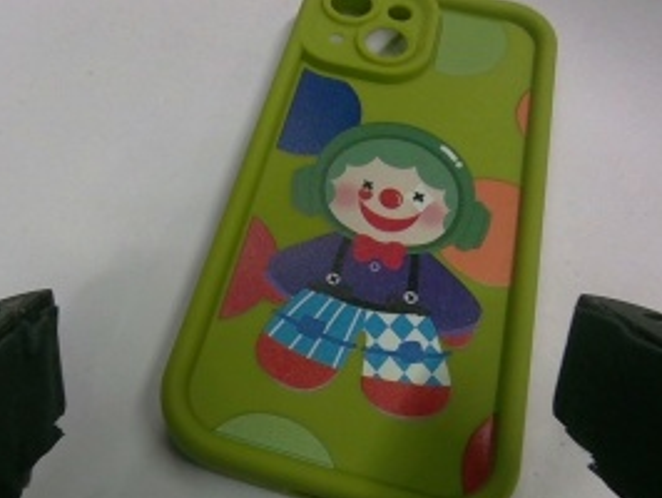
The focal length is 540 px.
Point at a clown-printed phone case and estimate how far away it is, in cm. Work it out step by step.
Location: (349, 374)
Edges: (214, 244), (537, 273)
Size in the image = √((537 − 214)² + (273 − 244)²) = 324 px
Actual size ≈ 7.5 cm
Depth = focal length × actual size ÷ size in the image = 540 × 7.5 ÷ 324 = 12.5 cm
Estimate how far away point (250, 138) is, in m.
0.156
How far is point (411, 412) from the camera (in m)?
0.113
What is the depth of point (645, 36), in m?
0.171
